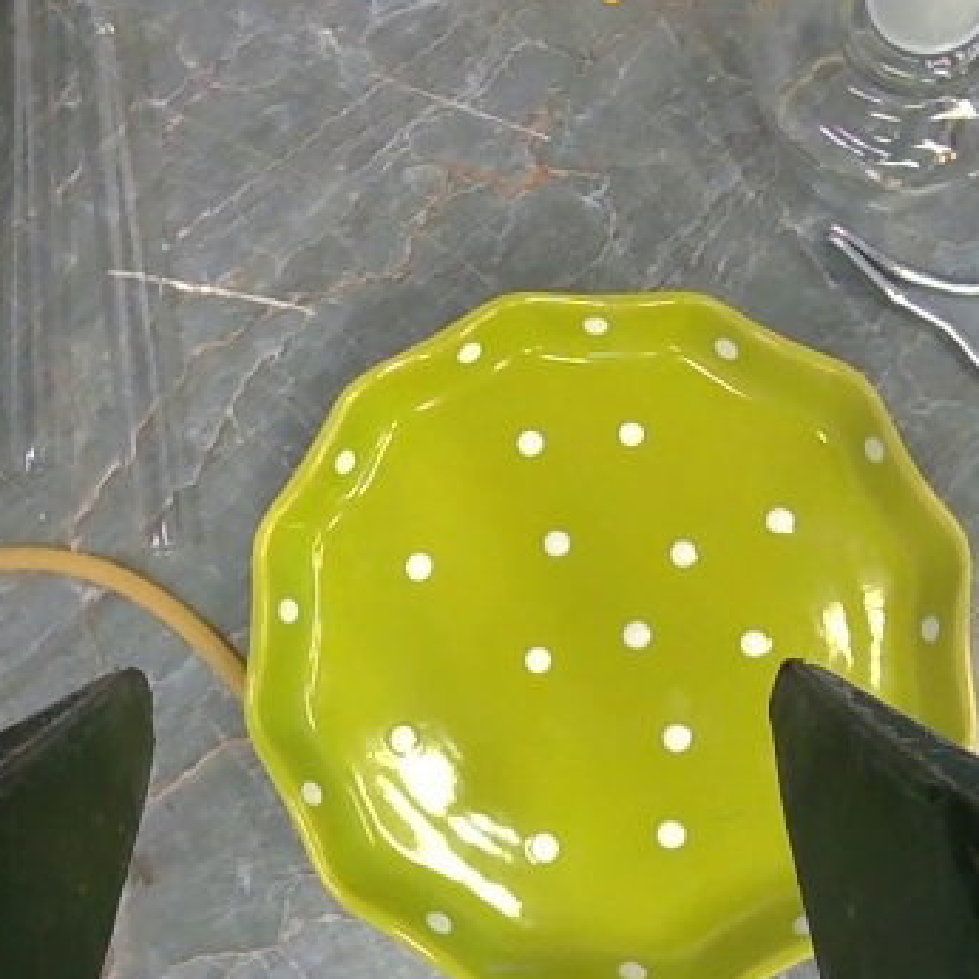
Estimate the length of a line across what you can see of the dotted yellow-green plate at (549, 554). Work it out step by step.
Actual size ~ 18.9 cm
Edges: (404, 941), (803, 351)
Size in pixels = sqrt((803 - 404)**2 + (941 - 351)**2) = 712 px
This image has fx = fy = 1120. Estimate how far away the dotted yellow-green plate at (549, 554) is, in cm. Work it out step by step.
Distance from the camera = focal length * actual size / size in pixels = 1120 * 18.9 / 712 = 29.7 cm
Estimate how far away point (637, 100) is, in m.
0.336
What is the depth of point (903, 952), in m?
0.105
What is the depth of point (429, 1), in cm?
34.7
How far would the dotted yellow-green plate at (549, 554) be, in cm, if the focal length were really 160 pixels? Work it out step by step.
Distance from the camera = focal length * actual size / size in pixels = 160 * 18.9 / 712 = 4.2 cm
